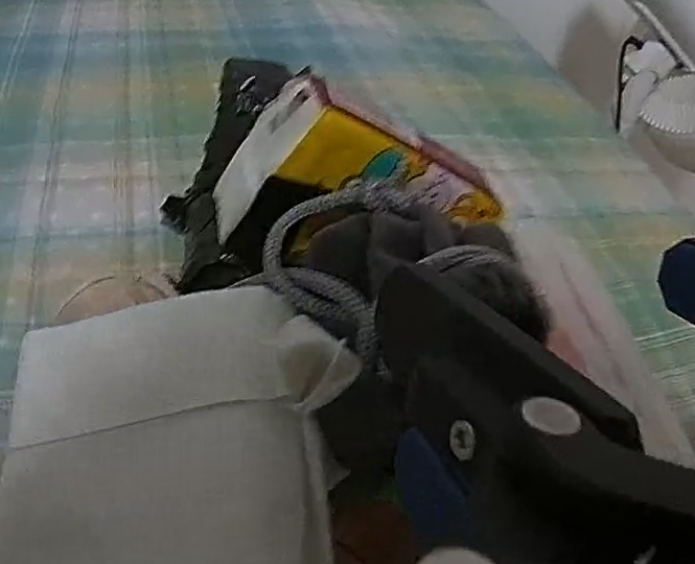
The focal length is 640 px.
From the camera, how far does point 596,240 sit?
0.267 m

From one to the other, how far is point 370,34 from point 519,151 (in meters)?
0.136

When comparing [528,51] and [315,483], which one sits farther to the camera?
[528,51]

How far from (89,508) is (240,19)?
1.099ft

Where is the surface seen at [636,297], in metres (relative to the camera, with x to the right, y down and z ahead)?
(0.121, 0.007, 0.246)

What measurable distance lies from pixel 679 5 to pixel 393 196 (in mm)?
596

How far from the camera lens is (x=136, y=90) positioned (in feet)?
0.955

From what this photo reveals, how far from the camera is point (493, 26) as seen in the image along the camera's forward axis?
44.0 centimetres

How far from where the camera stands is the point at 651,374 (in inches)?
8.57

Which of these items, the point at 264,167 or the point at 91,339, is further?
the point at 264,167

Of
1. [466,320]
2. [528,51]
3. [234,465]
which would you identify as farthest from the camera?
[528,51]

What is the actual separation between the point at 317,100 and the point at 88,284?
0.100 meters

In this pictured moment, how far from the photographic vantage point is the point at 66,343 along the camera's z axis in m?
0.138

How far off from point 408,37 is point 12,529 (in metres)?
0.365

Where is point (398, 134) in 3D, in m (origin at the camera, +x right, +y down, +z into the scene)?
(0.014, -0.038, 0.168)

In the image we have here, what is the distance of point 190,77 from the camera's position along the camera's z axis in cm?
30.8

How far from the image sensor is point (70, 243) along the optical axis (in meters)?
0.209

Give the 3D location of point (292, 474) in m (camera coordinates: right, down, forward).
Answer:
(-0.010, 0.038, 0.122)

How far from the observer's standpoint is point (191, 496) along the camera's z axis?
11.4cm

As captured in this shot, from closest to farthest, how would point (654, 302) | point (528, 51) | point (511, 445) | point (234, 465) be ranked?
point (511, 445) < point (234, 465) < point (654, 302) < point (528, 51)

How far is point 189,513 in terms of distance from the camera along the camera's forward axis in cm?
11.2

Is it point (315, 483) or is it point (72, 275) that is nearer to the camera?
point (315, 483)

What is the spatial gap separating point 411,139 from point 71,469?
0.118m
